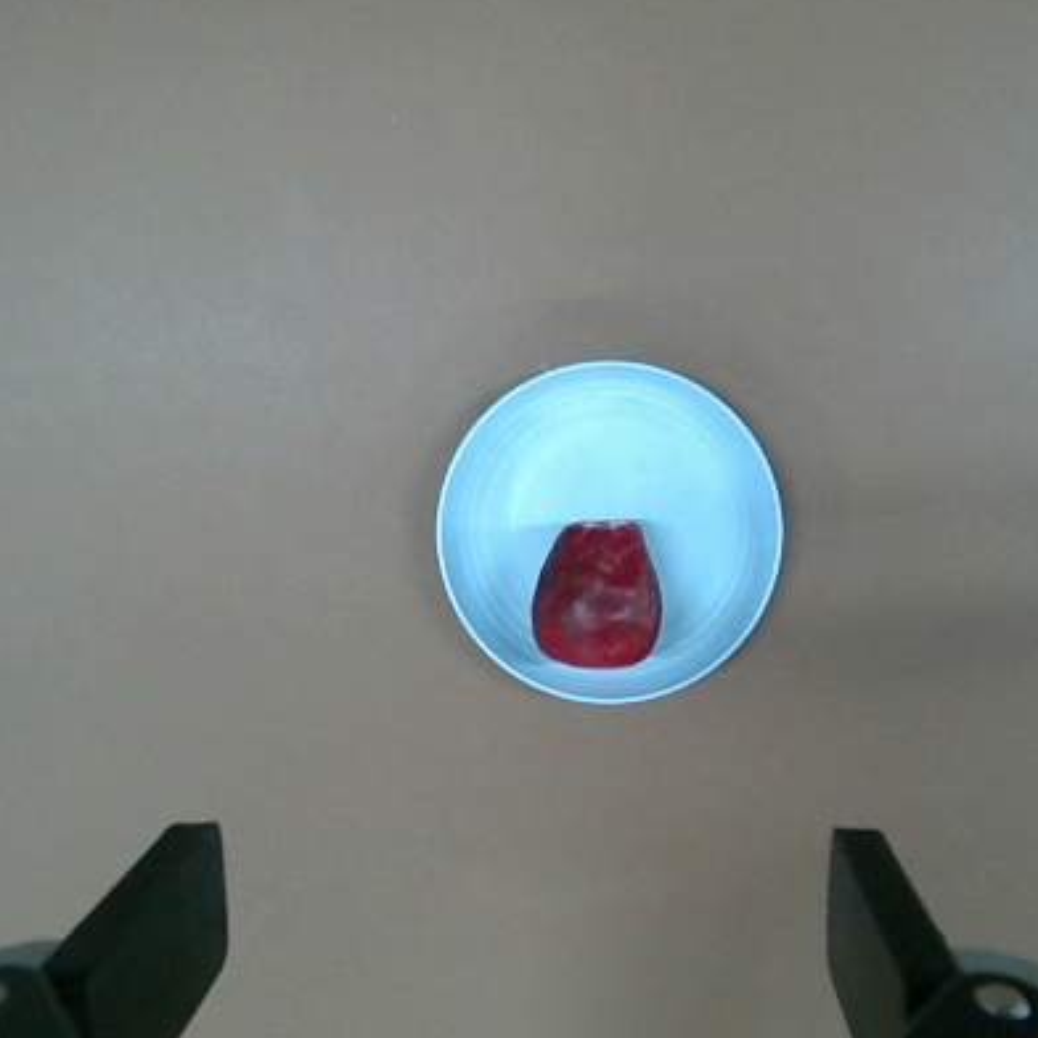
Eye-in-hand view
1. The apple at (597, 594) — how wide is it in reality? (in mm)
My estimate is 68 millimetres.
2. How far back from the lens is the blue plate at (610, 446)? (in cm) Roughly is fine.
It's about 61 centimetres away.
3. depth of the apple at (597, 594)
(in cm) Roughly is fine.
Approximately 55 centimetres.
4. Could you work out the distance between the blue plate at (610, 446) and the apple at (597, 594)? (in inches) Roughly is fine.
roughly 4 inches
